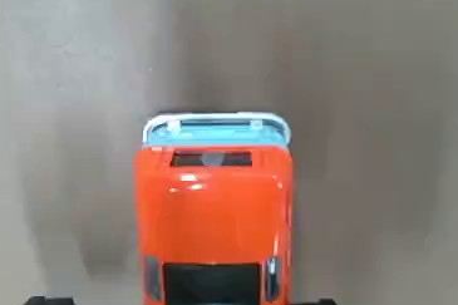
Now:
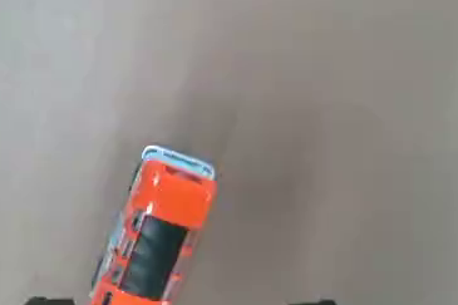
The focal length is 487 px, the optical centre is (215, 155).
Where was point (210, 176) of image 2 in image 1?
[278, 135]
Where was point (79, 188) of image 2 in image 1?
[70, 234]
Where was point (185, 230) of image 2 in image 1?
[262, 273]
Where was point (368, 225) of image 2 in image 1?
out of view
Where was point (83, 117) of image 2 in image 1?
[18, 115]
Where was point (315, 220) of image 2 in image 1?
out of view
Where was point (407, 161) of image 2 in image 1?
out of view
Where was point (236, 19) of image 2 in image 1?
out of view
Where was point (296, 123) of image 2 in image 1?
out of view
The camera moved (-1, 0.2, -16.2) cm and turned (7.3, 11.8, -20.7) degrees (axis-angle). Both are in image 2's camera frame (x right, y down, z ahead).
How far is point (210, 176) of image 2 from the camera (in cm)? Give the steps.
Match in image 1: (278, 135)
Lens distortion: small
With the camera's turn undone = (278, 135) rotated by (-7.3, -11.8, 20.7) degrees = (171, 202)
Parallax in x = 171 − 210 = -39 px
Pixels from centre = 171 − 215 = -44 px
Depth = (focal length × move right − pixels from centre × move ahead) ÷ parallax = (487 × (-1) − (-44) × (-16.2)) ÷ (-39) = (-487 − 712.8) ÷ (-39) = -1199.8 ÷ (-39) = 30.8 cm
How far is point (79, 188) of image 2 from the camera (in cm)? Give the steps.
Match in image 1: (70, 234)
Lens distortion: small
With the camera's turn undone = (70, 234) rotated by (-7.3, -11.8, 20.7) degrees = (-85, 226)
Parallax in x = -85 − 79 = -164 px
Pixels from centre = -85 − 215 = -300 px
Depth = (focal length × move right − pixels from centre × move ahead) ÷ parallax = (487 × (-1) − (-300) × (-16.2)) ÷ (-164) = (-487 − 4860) ÷ (-164) = -5347 ÷ (-164) = 32.6 cm
